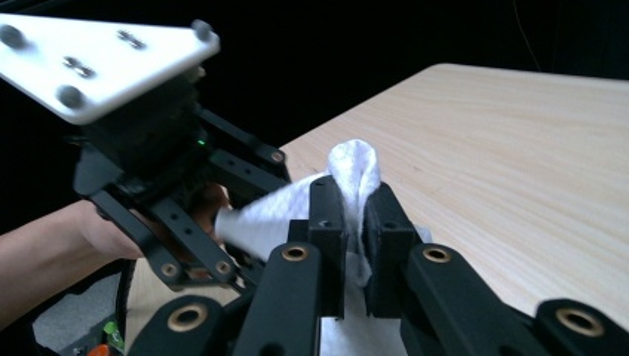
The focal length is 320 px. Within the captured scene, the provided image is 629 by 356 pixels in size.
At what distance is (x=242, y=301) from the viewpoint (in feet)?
0.214

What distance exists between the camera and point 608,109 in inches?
13.48

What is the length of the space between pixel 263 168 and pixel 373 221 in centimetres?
10.8

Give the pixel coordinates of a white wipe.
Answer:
(355, 159)

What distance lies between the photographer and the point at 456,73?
54.5 centimetres

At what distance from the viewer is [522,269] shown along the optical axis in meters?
0.232

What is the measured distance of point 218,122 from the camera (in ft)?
0.576

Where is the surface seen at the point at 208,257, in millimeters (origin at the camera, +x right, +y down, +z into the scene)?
(-46, 35, 140)

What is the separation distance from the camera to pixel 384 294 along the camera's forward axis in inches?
2.99

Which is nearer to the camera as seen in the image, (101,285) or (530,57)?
(101,285)

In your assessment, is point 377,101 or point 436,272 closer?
point 436,272

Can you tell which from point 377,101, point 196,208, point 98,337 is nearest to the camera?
point 196,208

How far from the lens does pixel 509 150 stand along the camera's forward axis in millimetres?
340

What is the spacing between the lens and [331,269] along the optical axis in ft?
0.244

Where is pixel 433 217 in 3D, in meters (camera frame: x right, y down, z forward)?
(0.112, 0.037, 0.300)

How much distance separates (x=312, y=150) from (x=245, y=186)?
324 mm

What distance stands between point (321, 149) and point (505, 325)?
1.437 ft

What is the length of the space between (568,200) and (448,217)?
0.310ft
